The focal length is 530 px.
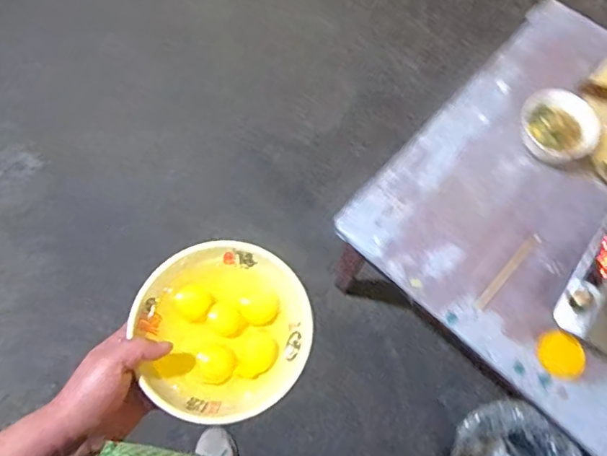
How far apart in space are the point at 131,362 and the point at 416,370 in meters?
1.135

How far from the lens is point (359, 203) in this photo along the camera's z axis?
1.079 m

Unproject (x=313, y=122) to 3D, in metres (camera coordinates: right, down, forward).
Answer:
(0.031, -0.337, 1.676)

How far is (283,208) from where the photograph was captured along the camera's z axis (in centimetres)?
156.3

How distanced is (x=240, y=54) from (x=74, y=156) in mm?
652

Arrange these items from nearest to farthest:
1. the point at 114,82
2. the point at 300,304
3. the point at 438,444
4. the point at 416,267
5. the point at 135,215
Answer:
the point at 300,304 → the point at 416,267 → the point at 438,444 → the point at 135,215 → the point at 114,82

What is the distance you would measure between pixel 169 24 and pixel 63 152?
61.0 cm

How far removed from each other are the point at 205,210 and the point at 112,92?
1.828 ft

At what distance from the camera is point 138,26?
190.3cm

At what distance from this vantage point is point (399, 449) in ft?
4.599

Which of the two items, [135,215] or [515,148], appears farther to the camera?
[135,215]

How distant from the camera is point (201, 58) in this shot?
183.2 cm

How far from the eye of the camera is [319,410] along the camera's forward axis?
1.423 meters

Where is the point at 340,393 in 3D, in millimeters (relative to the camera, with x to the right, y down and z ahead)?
(102, 453, 1438)

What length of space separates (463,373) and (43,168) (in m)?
1.409

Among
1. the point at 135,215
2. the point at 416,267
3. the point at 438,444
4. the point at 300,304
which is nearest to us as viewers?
the point at 300,304

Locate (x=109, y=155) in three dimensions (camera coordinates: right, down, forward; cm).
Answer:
(-62.0, -23.2, 168.3)

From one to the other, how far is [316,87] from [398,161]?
72.8 cm

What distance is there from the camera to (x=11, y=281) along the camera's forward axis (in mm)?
1566

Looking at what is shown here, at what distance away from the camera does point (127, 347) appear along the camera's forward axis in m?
0.451

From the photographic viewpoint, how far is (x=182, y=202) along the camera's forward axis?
1620 millimetres

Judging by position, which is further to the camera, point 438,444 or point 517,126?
point 438,444

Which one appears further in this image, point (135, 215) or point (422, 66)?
point (422, 66)
